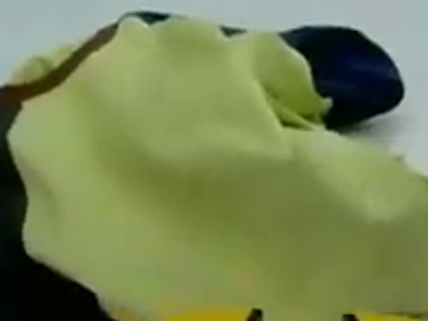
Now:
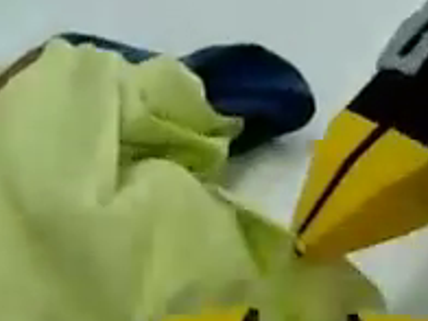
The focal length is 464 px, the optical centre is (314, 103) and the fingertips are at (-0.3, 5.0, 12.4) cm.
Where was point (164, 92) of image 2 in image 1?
[270, 68]
